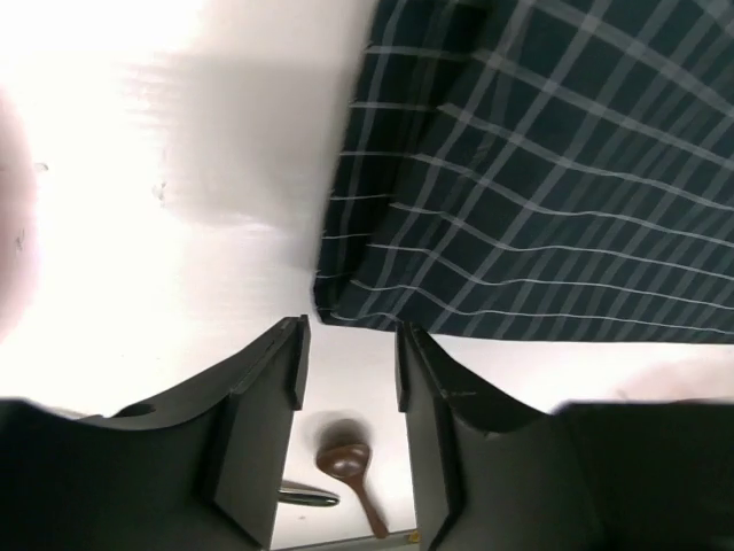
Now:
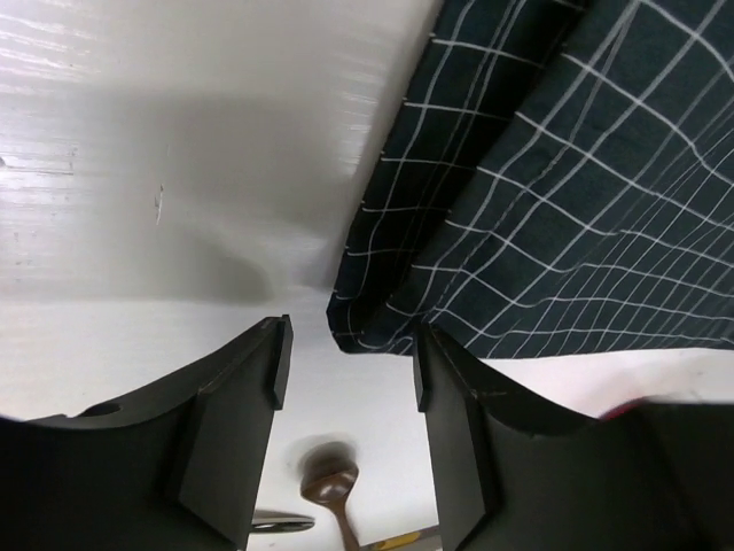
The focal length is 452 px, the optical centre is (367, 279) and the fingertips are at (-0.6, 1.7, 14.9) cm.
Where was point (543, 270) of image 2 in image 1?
[500, 249]
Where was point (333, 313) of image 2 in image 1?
[317, 291]
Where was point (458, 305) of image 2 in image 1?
[426, 284]
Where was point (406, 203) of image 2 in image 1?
[369, 191]
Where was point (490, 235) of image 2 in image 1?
[442, 216]
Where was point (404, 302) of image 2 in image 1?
[368, 278]
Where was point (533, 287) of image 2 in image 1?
[495, 265]
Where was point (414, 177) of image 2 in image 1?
[373, 167]
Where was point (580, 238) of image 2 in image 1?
[530, 217]
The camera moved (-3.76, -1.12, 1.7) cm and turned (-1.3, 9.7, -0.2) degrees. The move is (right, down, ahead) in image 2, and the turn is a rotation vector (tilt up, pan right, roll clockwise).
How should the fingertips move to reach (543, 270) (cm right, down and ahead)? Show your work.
Match in image 1: (500, 249)
Lens distortion: small
Without the rotation = (500, 249) rotated by (1.3, -9.7, 0.2) degrees = (420, 240)
Disparity in x = 420 − 543 = -123 px
Pixels from centre = 420 − 367 = 53 px
Depth = (focal length × move right − pixels from centre × move ahead) / disparity = (452 × (-3.76) − 53 × 1.7) / (-123) = (-1699.52 − 90.1) / (-123) = -1789.62 / (-123) = 14.5 cm
Right of the camera = (x − centre x) × depth / focal length = (543 − 367) × 14.5 / 452 = 5.6 cm
Down from the camera = (y − centre y) × depth / focal length = (270 − 279) × 14.5 / 452 = -0.3 cm
Offset = (right, down, depth) − fingertips = (5.6, -0.3, 14.5) − (-0.6, 1.7, 14.9) = (6.2, -2.0, -0.4) cm
Between the fingers? no
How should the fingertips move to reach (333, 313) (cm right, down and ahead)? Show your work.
Match in image 1: (317, 291)
Lens distortion: small
Without the rotation = (317, 291) rotated by (1.3, -9.7, 0.2) degrees = (237, 281)
Disparity in x = 237 − 333 = -96 px
Pixels from centre = 237 − 367 = -130 px
Depth = (focal length × move right − pixels from centre × move ahead) / disparity = (452 × (-3.76) − (-130) × 1.7) / (-96) = (-1699.52 − (-221)) / (-96) = -1478.52 / (-96) = 15.4 cm
Right of the camera = (x − centre x) × depth / focal length = (333 − 367) × 15.4 / 452 = -1.2 cm
Down from the camera = (y − centre y) × depth / focal length = (313 − 279) × 15.4 / 452 = 1.2 cm
Offset = (right, down, depth) − fingertips = (-1.2, 1.2, 15.4) − (-0.6, 1.7, 14.9) = (-0.6, -0.5, 0.5) cm
Between the fingers? maybe
